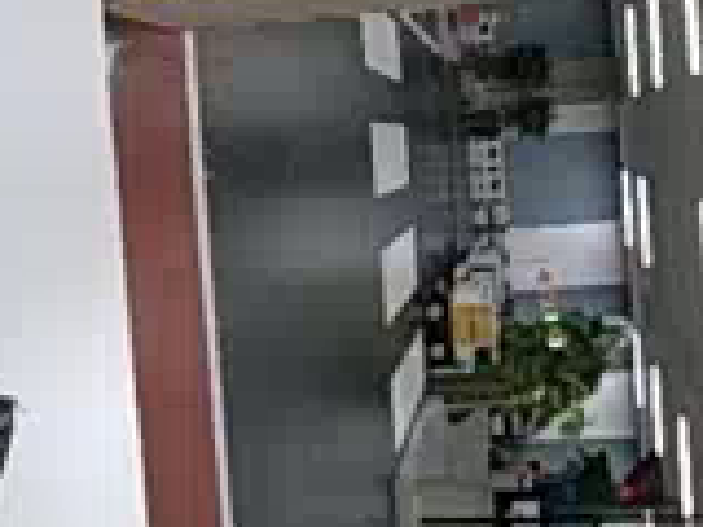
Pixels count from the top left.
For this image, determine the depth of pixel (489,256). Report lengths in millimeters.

I'd say 9068mm.

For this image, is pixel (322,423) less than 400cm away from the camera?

No.

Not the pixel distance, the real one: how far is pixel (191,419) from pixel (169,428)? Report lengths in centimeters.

19.4cm

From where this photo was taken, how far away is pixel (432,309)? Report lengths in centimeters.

Somewhere near 885.2cm.

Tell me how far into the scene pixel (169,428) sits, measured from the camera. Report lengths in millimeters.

The depth is 2877mm.

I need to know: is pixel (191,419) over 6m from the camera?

No.

